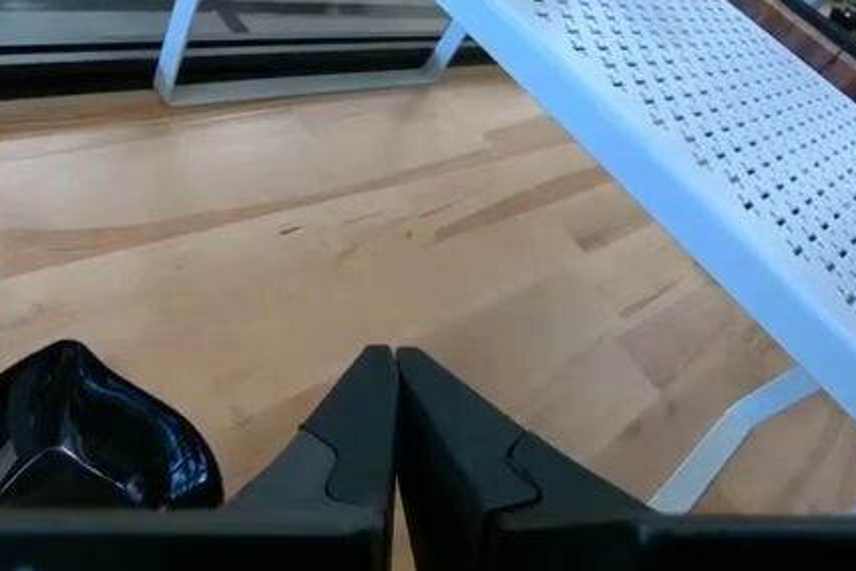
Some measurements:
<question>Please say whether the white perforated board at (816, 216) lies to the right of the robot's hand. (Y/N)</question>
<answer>Y</answer>
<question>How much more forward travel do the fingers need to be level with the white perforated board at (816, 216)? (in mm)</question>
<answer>approximately 83 mm</answer>
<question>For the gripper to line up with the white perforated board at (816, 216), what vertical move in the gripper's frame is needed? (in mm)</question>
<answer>7 mm up</answer>
